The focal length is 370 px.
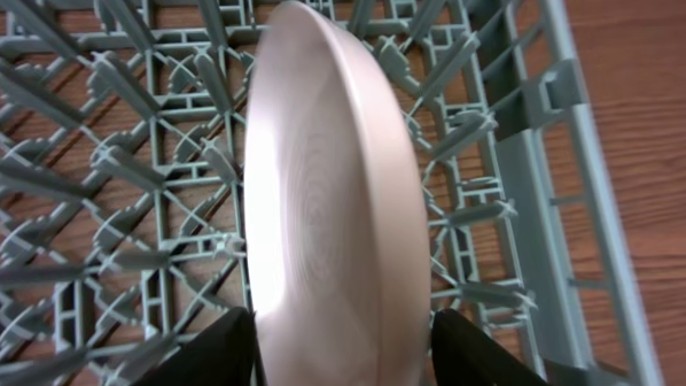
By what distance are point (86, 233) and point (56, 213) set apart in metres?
0.023

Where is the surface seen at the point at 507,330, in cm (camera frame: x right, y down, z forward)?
(12.0, 10.0, 27.1)

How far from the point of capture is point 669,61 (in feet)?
1.175

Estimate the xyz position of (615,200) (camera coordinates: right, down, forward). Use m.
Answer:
(0.237, 0.006, 0.321)

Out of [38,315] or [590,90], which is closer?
[38,315]

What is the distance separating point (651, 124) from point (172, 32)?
0.420 m

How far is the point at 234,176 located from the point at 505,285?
206 mm

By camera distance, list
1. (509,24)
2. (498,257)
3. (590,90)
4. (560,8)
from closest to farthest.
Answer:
(560,8) → (509,24) → (498,257) → (590,90)

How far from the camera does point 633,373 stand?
196mm

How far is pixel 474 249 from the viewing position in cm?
28.2

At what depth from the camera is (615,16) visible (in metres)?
0.360

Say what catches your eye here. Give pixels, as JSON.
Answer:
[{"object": "pale-pink plate", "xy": [324, 182]}]

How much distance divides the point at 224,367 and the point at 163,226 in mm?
203

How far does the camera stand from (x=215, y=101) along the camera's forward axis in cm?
24.6

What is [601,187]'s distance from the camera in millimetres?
206

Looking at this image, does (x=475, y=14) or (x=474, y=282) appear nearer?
(x=474, y=282)

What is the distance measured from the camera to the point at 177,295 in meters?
0.252

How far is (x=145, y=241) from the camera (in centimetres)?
25.2
